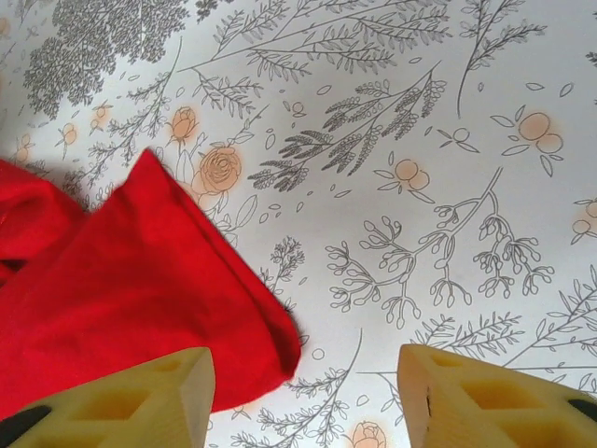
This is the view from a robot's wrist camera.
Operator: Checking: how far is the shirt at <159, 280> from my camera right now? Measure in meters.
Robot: 0.207
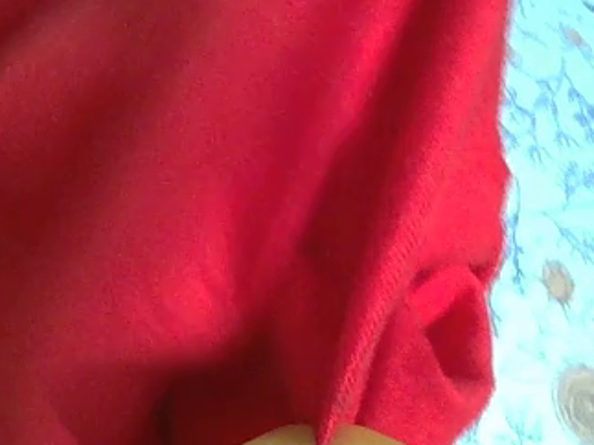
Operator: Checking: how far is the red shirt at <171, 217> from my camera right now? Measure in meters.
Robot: 0.122
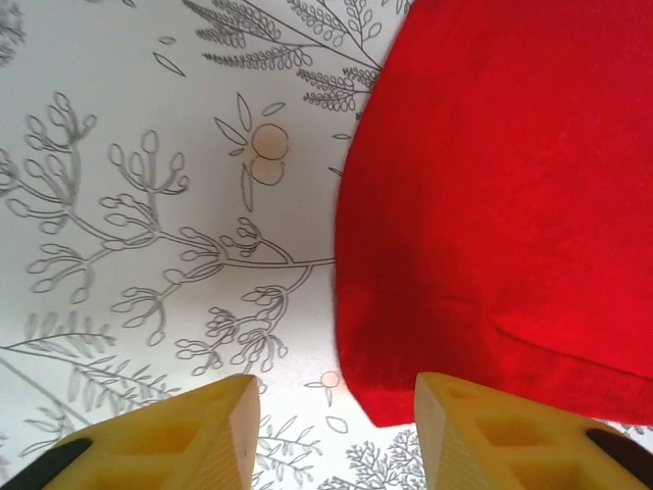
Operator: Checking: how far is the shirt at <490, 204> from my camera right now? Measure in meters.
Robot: 0.131
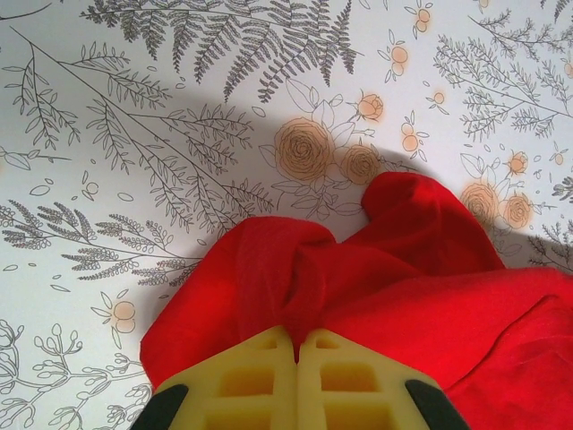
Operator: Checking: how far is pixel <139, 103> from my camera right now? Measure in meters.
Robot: 0.188
